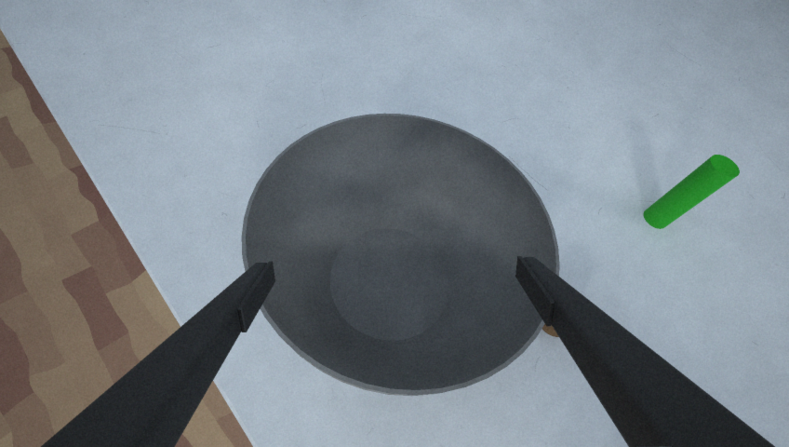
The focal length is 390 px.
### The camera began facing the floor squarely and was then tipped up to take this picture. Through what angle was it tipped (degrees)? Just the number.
32

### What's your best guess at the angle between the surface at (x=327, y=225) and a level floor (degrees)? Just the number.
51

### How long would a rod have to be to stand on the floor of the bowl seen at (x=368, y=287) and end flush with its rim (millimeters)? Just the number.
67

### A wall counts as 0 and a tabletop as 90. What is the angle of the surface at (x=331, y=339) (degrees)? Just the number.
37

